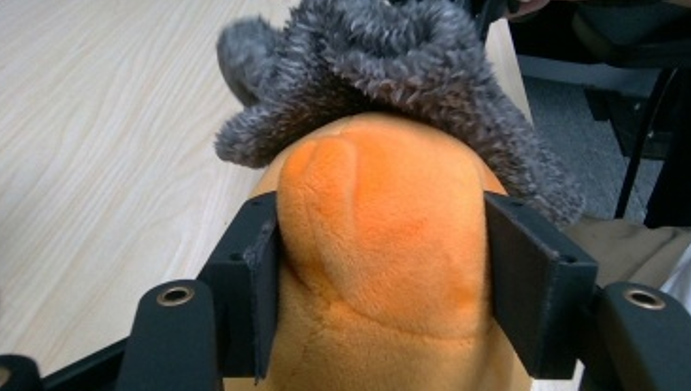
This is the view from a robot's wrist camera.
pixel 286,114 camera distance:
13.3 centimetres
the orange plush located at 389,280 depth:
8.1 centimetres
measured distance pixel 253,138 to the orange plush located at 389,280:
8.0 centimetres
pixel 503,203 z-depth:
9.3 centimetres
